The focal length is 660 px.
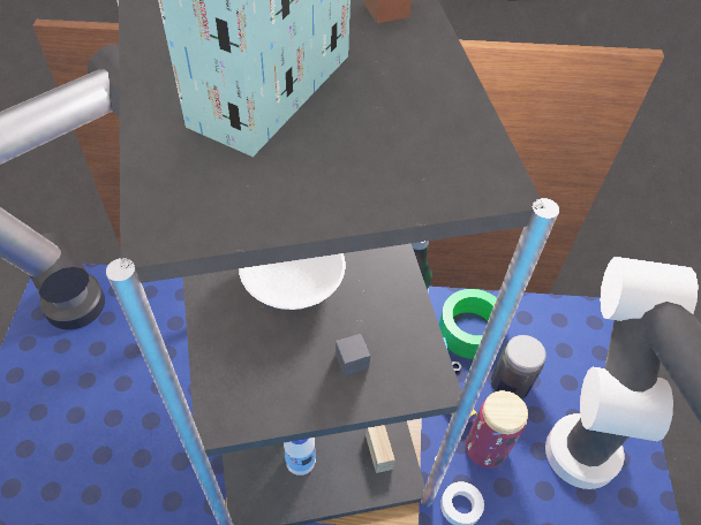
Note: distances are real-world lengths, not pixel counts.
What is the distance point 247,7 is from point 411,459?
0.750m

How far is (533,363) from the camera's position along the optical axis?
977 millimetres

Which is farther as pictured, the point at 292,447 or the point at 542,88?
the point at 542,88

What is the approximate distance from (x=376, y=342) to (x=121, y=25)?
1.343 ft

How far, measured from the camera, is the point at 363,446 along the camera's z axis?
986 mm

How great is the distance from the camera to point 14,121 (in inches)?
33.71

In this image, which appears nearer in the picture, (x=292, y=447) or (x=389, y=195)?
(x=389, y=195)

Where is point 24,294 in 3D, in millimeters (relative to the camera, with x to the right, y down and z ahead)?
(-575, 56, 1147)

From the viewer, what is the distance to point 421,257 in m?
0.980

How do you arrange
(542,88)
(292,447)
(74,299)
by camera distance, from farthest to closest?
(542,88) → (74,299) → (292,447)

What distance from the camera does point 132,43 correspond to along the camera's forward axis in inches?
21.67

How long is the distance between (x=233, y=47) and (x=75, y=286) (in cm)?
75.7

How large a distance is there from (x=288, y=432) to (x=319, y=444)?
0.328 metres

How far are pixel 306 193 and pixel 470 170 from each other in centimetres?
11.8

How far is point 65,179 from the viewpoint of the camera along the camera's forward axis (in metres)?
2.133

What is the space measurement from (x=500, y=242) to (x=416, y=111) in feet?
3.566

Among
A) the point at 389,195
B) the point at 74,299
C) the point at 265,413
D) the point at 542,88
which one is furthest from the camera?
the point at 542,88

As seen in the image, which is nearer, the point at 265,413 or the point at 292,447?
the point at 265,413

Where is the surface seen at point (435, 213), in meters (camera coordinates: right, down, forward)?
(0.057, -0.033, 0.447)

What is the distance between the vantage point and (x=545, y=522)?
0.948 m

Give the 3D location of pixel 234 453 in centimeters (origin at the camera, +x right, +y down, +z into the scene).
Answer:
(-17.1, 28.3, 97.2)

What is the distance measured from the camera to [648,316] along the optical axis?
81.7cm

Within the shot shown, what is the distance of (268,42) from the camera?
0.426 metres
